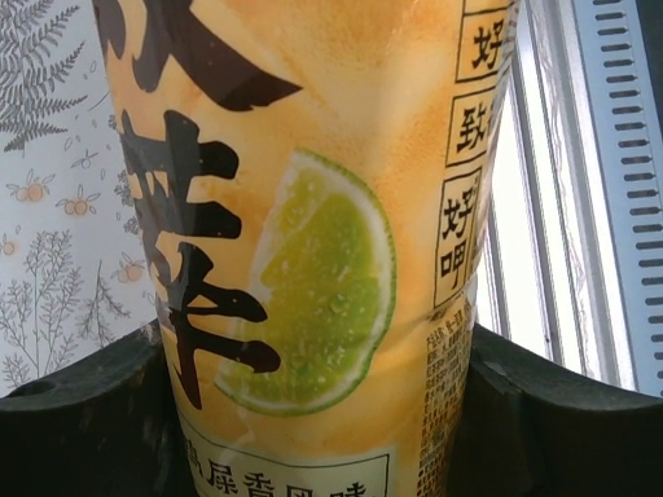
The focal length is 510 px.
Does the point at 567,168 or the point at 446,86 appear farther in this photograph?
the point at 567,168

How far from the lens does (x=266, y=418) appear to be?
0.244ft

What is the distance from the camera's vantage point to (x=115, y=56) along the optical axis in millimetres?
61

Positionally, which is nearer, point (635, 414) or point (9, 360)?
point (635, 414)

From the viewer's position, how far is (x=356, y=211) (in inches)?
2.35

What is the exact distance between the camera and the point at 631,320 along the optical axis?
314mm

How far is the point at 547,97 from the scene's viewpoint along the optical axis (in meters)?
0.334

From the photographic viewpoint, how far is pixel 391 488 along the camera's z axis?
0.276ft

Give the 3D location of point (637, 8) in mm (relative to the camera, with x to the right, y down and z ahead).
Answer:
(205, -161, 336)

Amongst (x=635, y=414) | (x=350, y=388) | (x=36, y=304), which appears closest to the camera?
(x=635, y=414)

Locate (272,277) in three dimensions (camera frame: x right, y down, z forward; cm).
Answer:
(-0.7, 0.4, 6.4)

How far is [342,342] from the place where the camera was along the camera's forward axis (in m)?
0.068

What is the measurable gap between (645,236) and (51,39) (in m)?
0.432

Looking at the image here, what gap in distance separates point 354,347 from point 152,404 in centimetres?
3.8

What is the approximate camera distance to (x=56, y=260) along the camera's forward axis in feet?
1.121

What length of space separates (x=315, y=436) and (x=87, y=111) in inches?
13.82

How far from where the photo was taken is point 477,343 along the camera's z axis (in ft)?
0.334

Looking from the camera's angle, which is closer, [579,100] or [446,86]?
[446,86]

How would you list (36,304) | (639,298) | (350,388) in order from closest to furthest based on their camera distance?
1. (350,388)
2. (639,298)
3. (36,304)

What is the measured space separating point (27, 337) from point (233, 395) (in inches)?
12.87

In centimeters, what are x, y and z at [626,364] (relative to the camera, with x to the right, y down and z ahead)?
(17.8, 7.0, 31.2)

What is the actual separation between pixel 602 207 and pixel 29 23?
1.395ft

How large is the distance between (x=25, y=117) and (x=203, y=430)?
36.3cm
